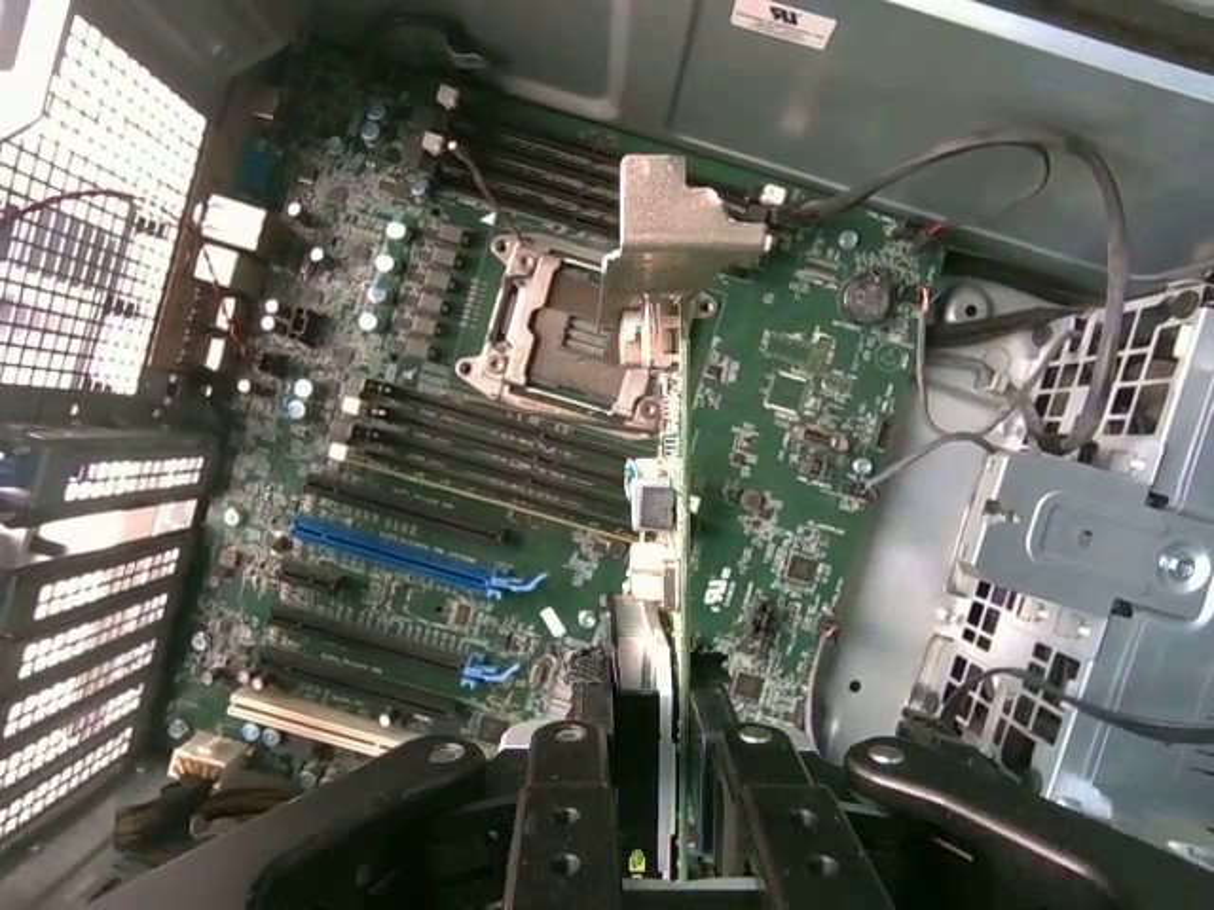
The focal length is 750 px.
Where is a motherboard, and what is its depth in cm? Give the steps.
Position in the image: (452, 425)
Opposite edges: (216, 393), (858, 551)
Apparent size = sqrt((858 - 216)^2 + (551 - 393)^2) = 661 px
True size ≈ 29.4 cm
Distance = focal length * true size / apparent size = 750 * 29.4 / 661 = 33.4 cm
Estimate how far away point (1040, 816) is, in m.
0.09
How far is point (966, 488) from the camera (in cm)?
35.1
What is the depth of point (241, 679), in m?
0.33
